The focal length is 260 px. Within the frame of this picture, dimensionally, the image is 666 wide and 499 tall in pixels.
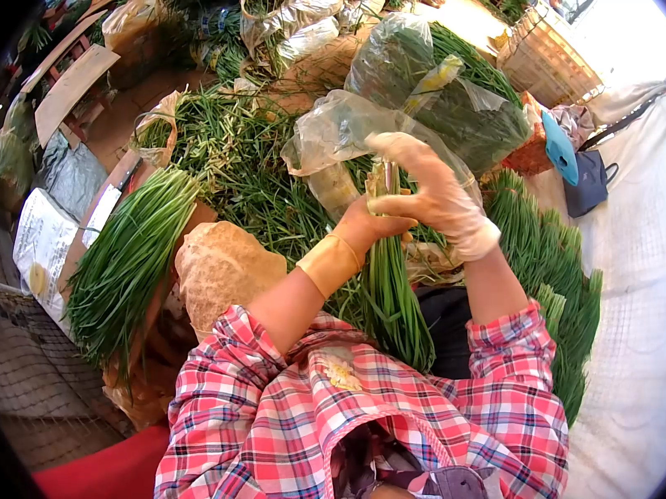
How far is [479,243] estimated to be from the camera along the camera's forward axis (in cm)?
23.2

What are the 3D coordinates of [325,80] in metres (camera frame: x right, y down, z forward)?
(-0.043, -0.719, 0.920)

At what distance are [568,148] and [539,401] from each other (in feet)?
4.315

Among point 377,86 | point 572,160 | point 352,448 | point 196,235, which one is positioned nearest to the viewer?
point 352,448

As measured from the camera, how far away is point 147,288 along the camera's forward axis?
0.419m

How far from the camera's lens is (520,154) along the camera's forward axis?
96.2 cm

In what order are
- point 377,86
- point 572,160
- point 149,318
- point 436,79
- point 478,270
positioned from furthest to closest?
point 572,160 > point 377,86 > point 436,79 > point 149,318 > point 478,270

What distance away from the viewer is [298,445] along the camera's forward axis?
15.9 centimetres

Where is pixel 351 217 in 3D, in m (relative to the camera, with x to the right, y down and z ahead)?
(0.022, -0.037, 0.298)

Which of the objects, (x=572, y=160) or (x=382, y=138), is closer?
(x=382, y=138)

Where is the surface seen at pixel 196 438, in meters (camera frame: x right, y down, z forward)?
(-0.109, 0.147, 0.137)

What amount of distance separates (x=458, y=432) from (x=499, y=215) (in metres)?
0.829

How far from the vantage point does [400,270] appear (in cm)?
32.1

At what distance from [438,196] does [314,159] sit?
1.186ft

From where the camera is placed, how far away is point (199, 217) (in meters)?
0.486

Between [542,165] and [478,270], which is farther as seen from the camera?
[542,165]

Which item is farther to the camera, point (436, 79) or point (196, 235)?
point (436, 79)

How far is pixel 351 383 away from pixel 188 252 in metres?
0.308

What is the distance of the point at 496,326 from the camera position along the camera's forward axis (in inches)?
9.39

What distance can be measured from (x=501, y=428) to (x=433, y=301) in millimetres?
412

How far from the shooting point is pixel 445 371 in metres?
0.410

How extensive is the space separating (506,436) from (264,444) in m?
0.211

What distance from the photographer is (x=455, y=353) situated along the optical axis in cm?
40.6
